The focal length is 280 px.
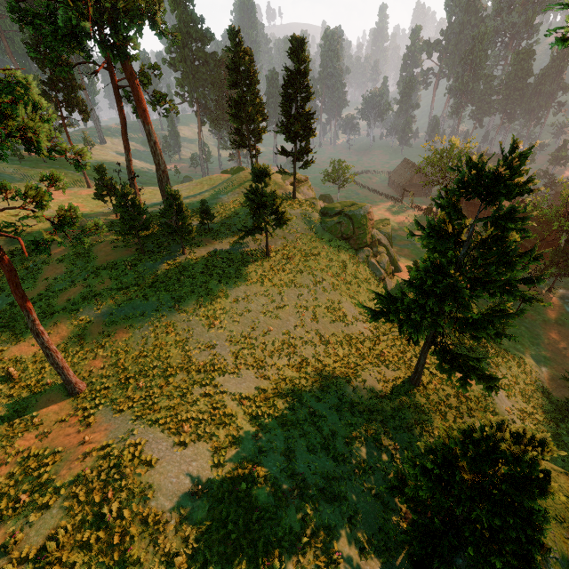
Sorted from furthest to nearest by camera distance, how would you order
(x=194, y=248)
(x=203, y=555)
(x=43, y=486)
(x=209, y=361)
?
(x=194, y=248)
(x=209, y=361)
(x=43, y=486)
(x=203, y=555)

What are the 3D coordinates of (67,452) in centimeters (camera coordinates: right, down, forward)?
(-994, 766, 1301)

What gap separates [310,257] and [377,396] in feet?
49.6

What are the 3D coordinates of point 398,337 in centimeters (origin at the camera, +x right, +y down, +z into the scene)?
(1114, 516, 2775)

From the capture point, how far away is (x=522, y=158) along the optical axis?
12961mm

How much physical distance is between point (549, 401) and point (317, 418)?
25.3 m

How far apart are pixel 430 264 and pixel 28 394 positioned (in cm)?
2398

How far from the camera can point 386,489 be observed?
40.5 feet

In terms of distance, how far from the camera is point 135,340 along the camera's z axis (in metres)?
19.9

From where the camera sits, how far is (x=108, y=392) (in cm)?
1689

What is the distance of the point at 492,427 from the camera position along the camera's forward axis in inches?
336

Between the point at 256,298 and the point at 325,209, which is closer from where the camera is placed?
the point at 256,298

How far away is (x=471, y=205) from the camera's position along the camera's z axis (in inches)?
2475

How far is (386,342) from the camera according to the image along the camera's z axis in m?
27.0

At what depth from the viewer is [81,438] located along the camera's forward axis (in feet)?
44.9

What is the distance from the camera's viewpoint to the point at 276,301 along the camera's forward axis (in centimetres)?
2491

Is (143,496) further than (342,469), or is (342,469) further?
(342,469)

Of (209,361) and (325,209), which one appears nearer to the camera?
(209,361)

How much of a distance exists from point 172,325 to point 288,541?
14.7 meters

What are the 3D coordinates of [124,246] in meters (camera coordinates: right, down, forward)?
(-15.10, -3.58, 26.92)

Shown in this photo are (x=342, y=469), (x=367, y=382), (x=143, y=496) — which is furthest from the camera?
(x=367, y=382)

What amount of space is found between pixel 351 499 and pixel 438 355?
1036cm

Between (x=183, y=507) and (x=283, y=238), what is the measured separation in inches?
965
